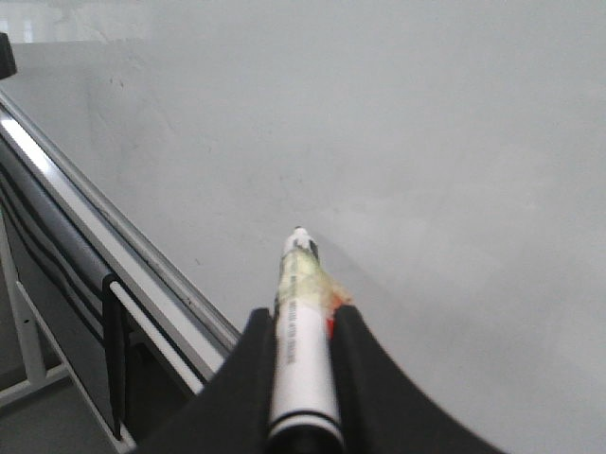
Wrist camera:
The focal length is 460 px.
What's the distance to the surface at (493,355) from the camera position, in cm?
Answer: 18.0 cm
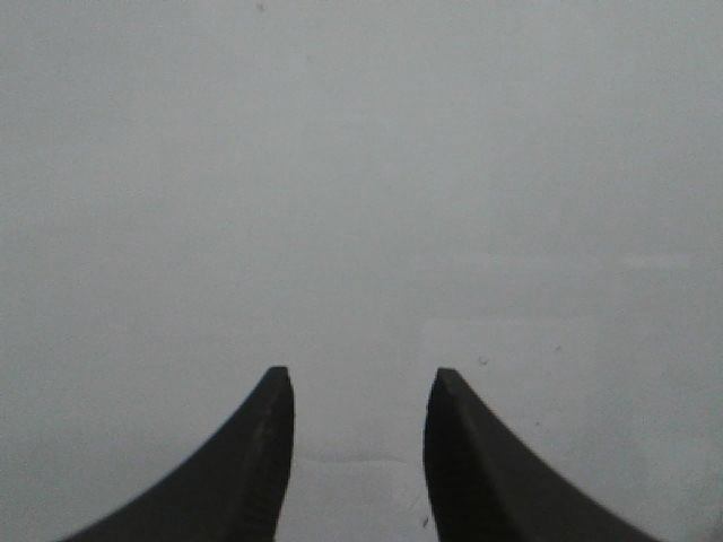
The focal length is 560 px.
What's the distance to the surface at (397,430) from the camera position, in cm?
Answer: 23.5 cm
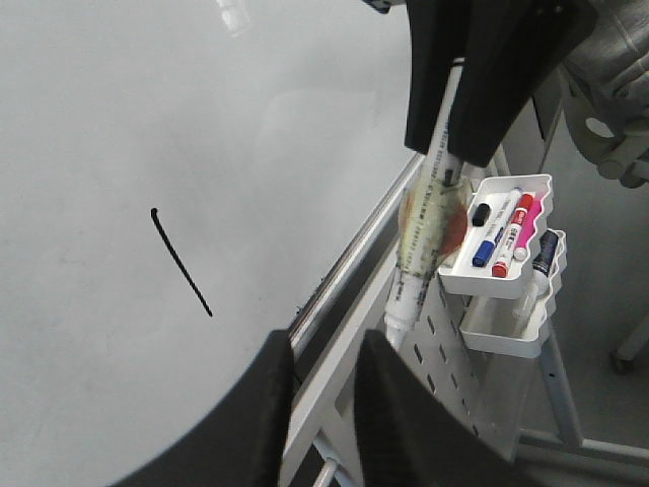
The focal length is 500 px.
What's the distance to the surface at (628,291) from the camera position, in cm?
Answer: 129.6 cm
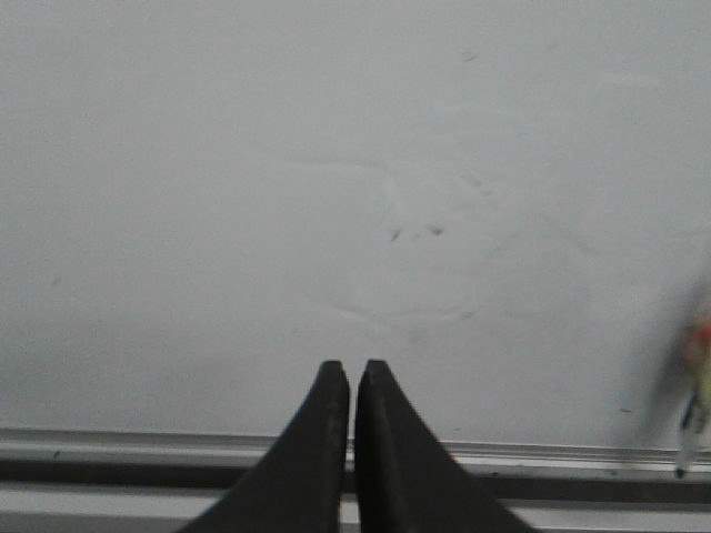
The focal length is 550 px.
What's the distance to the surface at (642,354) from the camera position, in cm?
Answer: 26.3 cm
